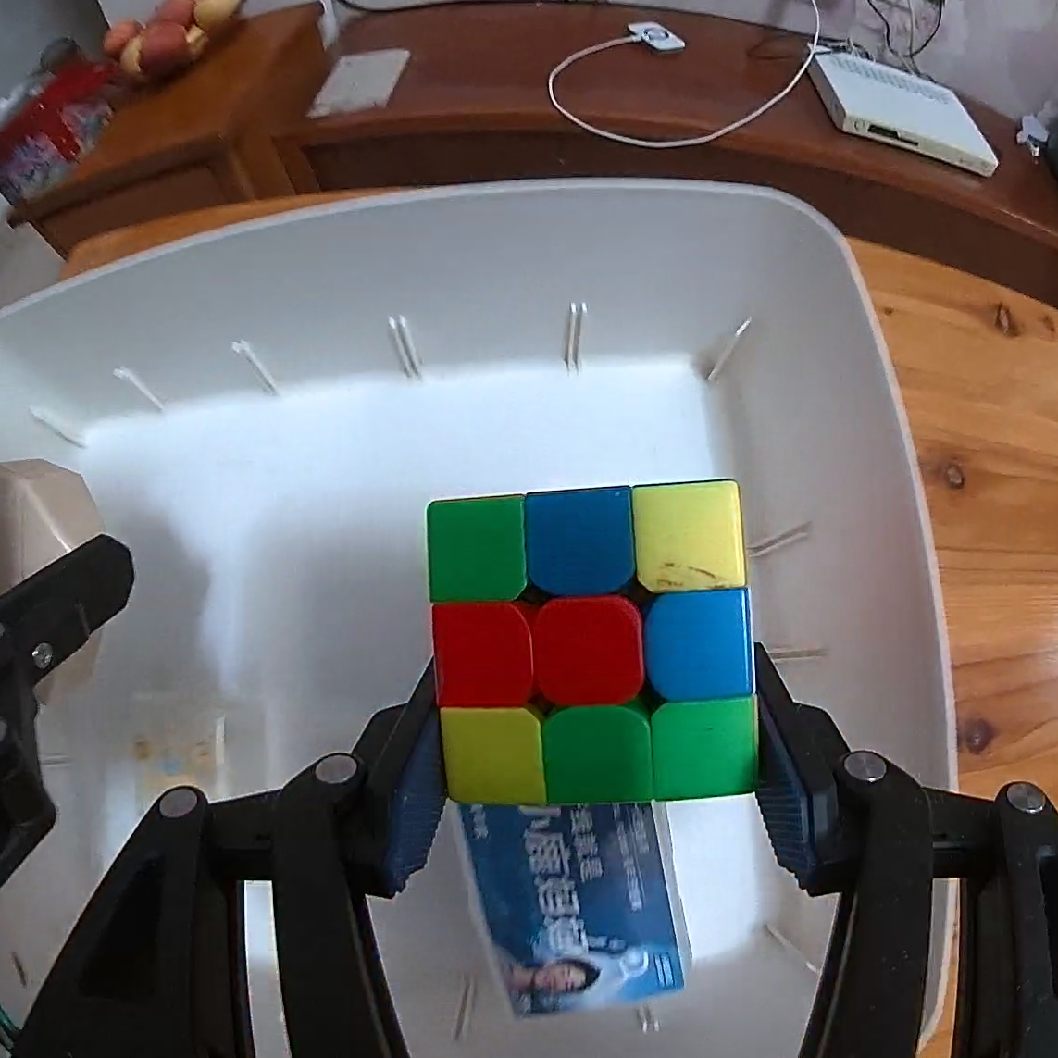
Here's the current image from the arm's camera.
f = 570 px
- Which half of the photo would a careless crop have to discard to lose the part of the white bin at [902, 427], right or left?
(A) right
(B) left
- A
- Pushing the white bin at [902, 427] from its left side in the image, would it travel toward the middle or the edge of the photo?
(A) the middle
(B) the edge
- B
